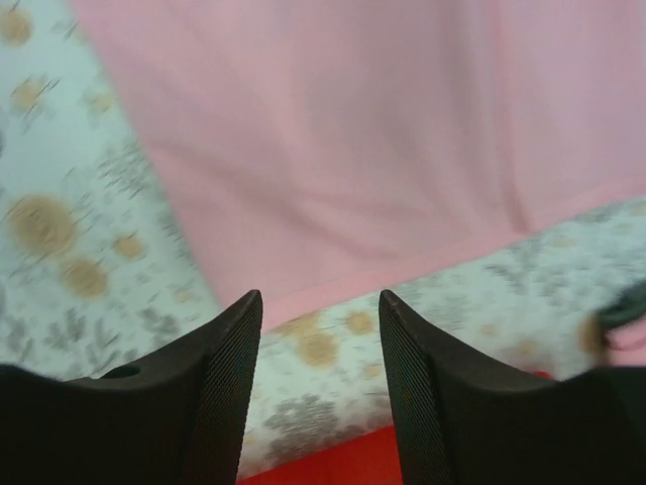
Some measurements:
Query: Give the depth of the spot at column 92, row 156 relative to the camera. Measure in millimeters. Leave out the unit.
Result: 245
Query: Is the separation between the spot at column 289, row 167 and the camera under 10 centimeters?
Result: No
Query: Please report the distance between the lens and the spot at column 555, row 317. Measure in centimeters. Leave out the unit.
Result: 32.8
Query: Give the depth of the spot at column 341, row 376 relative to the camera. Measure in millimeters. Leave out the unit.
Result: 316
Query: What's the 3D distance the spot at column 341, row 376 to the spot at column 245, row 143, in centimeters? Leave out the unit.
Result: 19.1
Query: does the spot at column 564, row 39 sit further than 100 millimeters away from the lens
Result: Yes
